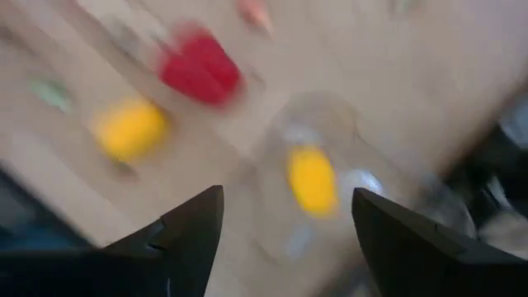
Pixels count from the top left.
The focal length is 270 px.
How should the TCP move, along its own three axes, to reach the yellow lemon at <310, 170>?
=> 3.2 centimetres to the right, 5.5 centimetres down and 14.3 centimetres forward
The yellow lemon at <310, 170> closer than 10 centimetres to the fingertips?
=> no
